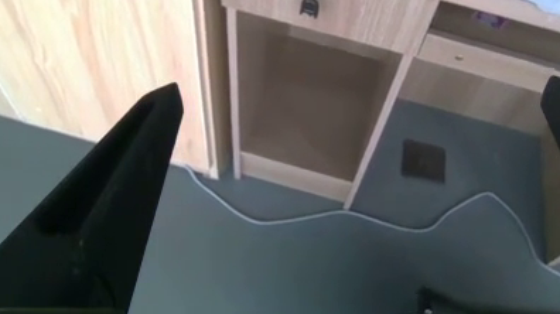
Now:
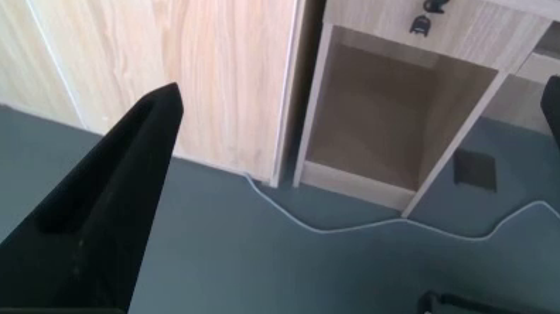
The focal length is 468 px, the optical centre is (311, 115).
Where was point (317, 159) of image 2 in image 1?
[254, 150]
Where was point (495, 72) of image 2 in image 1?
[399, 56]
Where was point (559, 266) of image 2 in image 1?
[503, 257]
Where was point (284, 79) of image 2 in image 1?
[196, 66]
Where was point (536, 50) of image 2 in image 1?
[431, 31]
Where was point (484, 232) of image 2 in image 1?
[428, 223]
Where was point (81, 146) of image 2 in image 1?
[22, 139]
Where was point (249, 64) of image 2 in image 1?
[159, 51]
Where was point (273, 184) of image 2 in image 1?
[214, 176]
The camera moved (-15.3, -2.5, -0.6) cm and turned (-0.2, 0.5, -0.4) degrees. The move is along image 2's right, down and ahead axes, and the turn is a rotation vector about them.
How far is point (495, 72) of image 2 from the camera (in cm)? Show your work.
Same point in image 1: (399, 56)
Lens distortion: small
Corrected for the turn = (399, 56) rotated by (0.2, -0.5, 0.4) degrees = (395, 55)
Parallax in x = 395 − 495 = -100 px
Pixels from centre = 395 − 311 = 84 px
Depth = (focal length × move right − pixels from centre × move ahead) ÷ parallax = (468 × (-15.3) − 84 × (-0.6)) ÷ (-100) = (-7160.4 − (-50.4)) ÷ (-100) = -7110 ÷ (-100) = 71.1 cm
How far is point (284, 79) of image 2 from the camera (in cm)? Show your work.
Same point in image 1: (196, 66)
Lens distortion: small
Corrected for the turn = (196, 66) rotated by (0.2, -0.5, 0.4) degrees = (192, 63)
Parallax in x = 192 − 284 = -92 px
Pixels from centre = 192 − 311 = -119 px
Depth = (focal length × move right − pixels from centre × move ahead) ÷ parallax = (468 × (-15.3) − (-119) × (-0.6)) ÷ (-92) = (-7160.4 − 71.4) ÷ (-92) = -7231.8 ÷ (-92) = 78.6 cm
